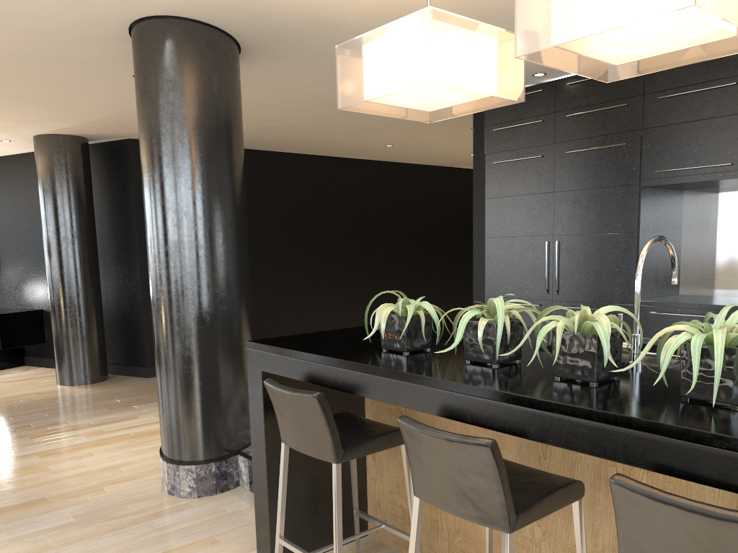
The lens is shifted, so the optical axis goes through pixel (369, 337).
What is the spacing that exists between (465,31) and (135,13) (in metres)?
2.02

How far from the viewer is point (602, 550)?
224cm

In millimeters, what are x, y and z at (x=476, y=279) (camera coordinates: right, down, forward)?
(986, -528, 5823)

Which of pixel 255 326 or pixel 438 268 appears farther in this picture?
pixel 438 268

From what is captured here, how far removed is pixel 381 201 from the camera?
9.56 m

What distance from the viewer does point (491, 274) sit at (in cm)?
567

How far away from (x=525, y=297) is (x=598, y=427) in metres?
3.98

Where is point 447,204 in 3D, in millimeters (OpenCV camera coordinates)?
(1302, -2188, 10493)

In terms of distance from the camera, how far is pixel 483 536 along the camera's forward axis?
2666 mm

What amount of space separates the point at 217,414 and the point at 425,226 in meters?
7.00

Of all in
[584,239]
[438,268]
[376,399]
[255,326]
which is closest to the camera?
[376,399]

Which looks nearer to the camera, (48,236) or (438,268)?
(48,236)

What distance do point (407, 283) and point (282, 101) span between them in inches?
193

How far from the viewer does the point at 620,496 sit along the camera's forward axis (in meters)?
1.41

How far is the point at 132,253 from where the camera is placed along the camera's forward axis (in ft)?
24.1

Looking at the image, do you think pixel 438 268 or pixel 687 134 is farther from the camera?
pixel 438 268

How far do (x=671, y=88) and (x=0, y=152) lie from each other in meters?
7.55

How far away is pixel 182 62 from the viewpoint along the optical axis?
3503mm

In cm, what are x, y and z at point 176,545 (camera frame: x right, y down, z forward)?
(-98, 105, 322)

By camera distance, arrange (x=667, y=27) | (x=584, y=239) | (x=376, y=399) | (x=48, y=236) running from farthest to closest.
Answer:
(x=48, y=236), (x=584, y=239), (x=376, y=399), (x=667, y=27)

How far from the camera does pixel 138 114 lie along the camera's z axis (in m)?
3.67

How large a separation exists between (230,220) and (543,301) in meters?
2.73

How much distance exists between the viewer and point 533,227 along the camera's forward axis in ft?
17.3
